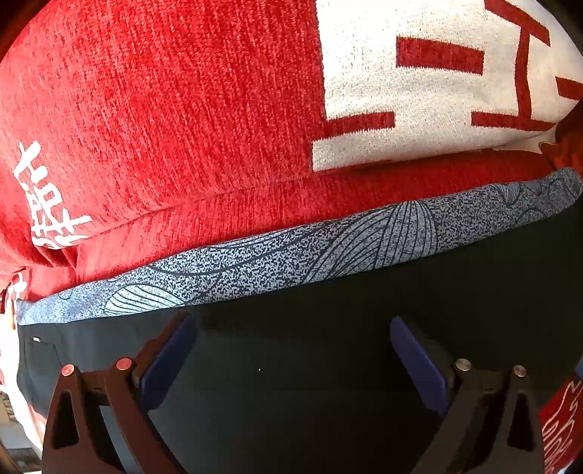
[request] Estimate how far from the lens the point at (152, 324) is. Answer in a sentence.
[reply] Its depth is about 13.1cm.
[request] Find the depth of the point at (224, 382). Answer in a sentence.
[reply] It's 10.5cm away.
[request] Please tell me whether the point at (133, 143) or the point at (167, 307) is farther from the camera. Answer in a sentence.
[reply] It would be the point at (167, 307).
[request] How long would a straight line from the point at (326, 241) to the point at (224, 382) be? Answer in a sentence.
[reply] The distance is about 9.9cm.
